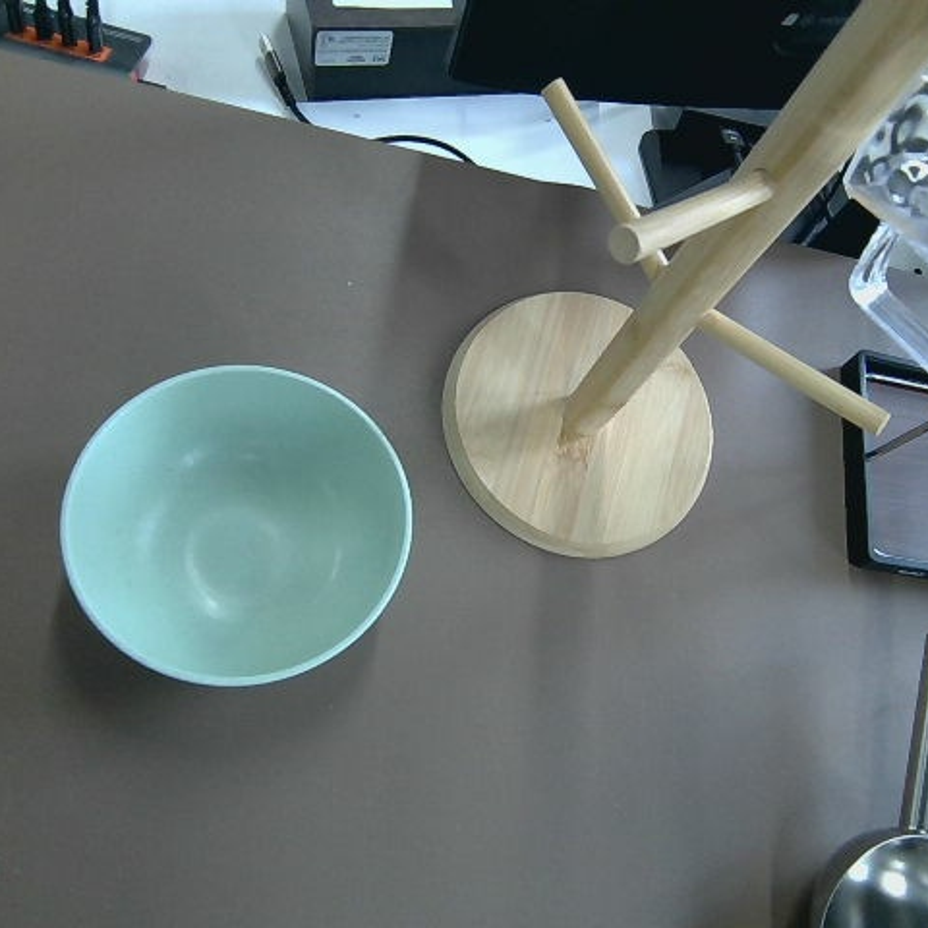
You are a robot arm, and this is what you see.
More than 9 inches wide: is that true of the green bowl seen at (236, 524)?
no
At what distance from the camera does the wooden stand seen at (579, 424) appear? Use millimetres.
I'd estimate 454 millimetres.
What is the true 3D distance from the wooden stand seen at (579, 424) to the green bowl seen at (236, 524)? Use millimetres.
Close to 171 millimetres.
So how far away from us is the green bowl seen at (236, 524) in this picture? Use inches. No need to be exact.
About 16 inches.
